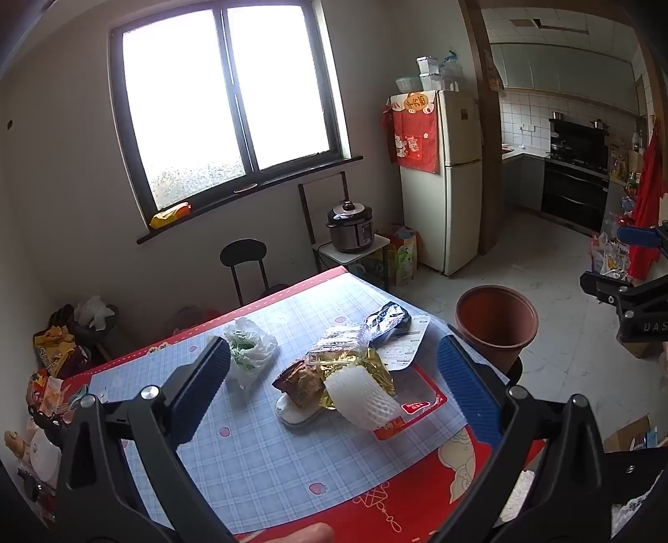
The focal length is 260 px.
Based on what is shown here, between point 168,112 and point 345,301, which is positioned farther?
point 168,112

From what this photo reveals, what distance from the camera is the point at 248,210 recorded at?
1.462 m

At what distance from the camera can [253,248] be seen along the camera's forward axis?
1203mm

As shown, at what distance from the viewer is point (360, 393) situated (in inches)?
14.49

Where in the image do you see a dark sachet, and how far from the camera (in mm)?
(386,320), 590 mm

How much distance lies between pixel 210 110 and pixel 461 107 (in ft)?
5.162

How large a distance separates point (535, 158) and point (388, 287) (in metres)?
2.538

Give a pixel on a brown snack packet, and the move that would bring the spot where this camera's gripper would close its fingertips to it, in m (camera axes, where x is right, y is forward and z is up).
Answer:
(302, 382), offset (-0.061, 0.320, -0.183)

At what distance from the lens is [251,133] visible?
142.0 cm

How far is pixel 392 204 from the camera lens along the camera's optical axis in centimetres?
208.0

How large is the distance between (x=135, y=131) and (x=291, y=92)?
1058mm

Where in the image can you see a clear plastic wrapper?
(340, 341)

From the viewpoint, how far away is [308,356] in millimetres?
476

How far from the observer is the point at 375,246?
1609 mm

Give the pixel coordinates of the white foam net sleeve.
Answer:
[362, 396]

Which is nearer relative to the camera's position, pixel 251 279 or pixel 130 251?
pixel 130 251

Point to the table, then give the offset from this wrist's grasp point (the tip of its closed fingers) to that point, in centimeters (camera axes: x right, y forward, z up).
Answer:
(234,451), offset (-20.0, 25.7, -33.3)

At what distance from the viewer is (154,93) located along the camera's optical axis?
37.21 inches

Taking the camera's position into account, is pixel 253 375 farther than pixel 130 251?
No

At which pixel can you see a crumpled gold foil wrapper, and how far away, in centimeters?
[379, 371], 44.2 centimeters

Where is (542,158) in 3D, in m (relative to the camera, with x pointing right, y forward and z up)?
(2.496, 2.114, 1.302)

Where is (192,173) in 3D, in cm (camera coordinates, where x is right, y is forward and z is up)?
(-85.1, 130.1, 56.6)

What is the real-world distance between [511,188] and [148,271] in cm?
371.7
